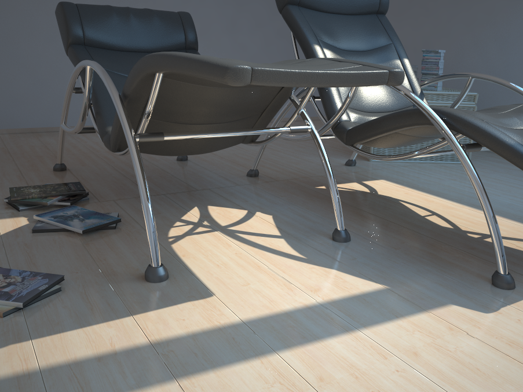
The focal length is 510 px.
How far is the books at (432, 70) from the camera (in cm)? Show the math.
Endpoints: (433, 49), (430, 91)
Actual size ≈ 30.5 cm
Size in the image = √((433 − 430)² + (91 − 49)²) = 42 px
Depth = focal length × actual size ÷ size in the image = 510 × 30.5 ÷ 42 = 370.4 cm
